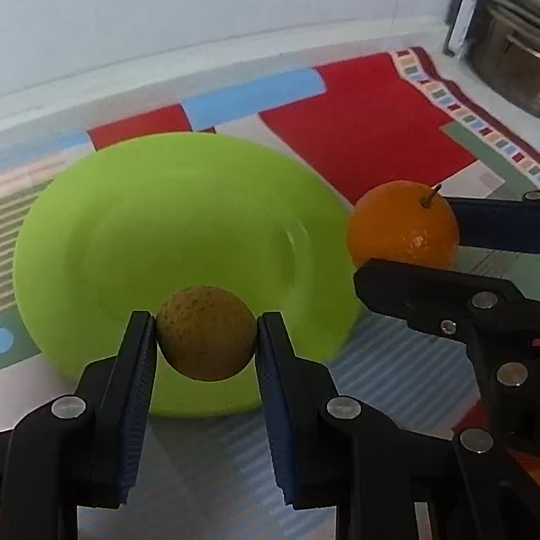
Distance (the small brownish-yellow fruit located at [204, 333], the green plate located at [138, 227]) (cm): 20
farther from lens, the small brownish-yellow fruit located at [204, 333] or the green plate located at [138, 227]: green plate
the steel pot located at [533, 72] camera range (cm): 43
